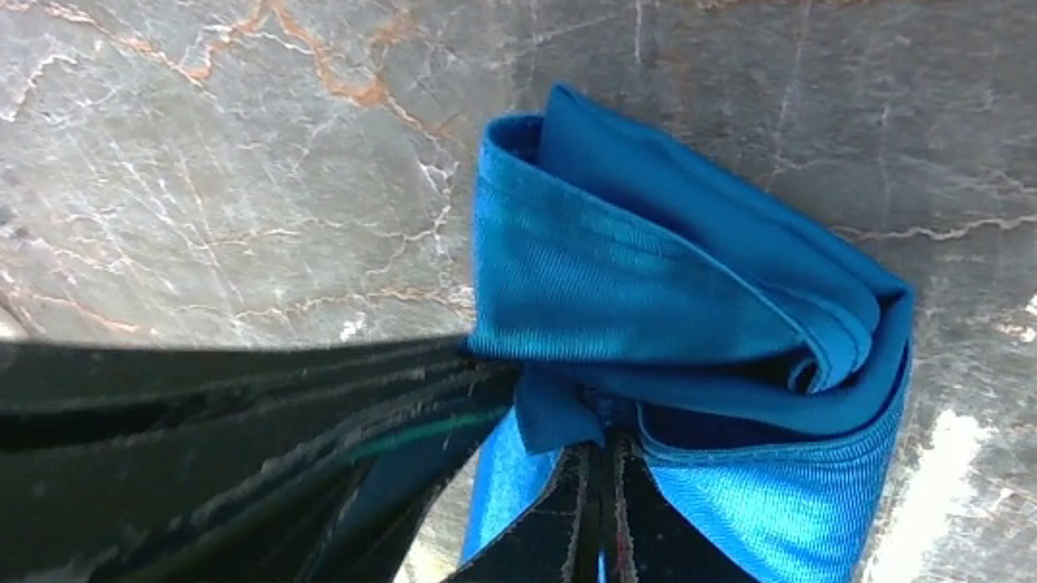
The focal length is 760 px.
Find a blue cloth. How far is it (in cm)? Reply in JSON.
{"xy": [667, 302], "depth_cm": 11.3}
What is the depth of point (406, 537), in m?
0.130
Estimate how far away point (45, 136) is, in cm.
20.9
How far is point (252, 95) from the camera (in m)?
0.163
